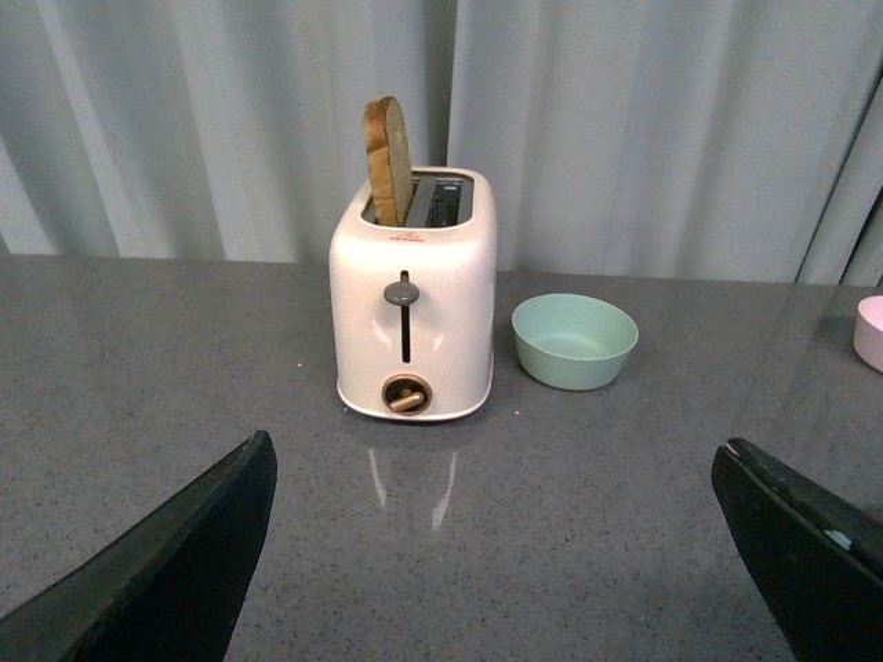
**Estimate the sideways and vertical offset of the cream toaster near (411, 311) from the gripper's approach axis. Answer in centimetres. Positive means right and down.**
[-2.9, 10.8]

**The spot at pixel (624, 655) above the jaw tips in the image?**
no

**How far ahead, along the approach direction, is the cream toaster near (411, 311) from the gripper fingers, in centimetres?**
26.9

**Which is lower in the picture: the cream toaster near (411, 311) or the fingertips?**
the fingertips

